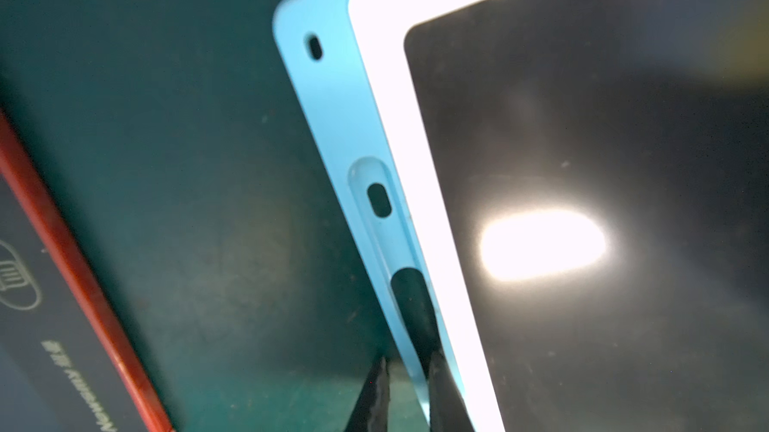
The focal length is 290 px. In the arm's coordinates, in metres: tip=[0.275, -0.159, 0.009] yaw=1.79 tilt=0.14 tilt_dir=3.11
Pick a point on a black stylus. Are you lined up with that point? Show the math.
Black stylus: pixel (408, 291)
Spot straight below the gripper: (409, 354)
Gap right in the picture ≈ 0.000 m
Gap up in the picture ≈ 0.027 m
Picture right, in the arm's axes = (cos(yaw), sin(yaw)) = (cos(1.79), sin(1.79)) = (-0.217, 0.976)
Picture up, in the arm's axes = (-sin(yaw), cos(yaw)) = (-0.976, -0.217)
Move = gap right × picture right + gap up × picture up = 0.000 × (-0.217, 0.976) + 0.027 × (-0.976, -0.217) = (-0.026, -0.006) m
Goal = tip + move = (0.275, -0.159) + (-0.026, -0.006) = (0.249, -0.165) m
Length of the move = √((-0.026)² + (-0.006)²) = 0.027 m
Lined up (within 0.02 m)? 0.027 ≥ 0.02, so no
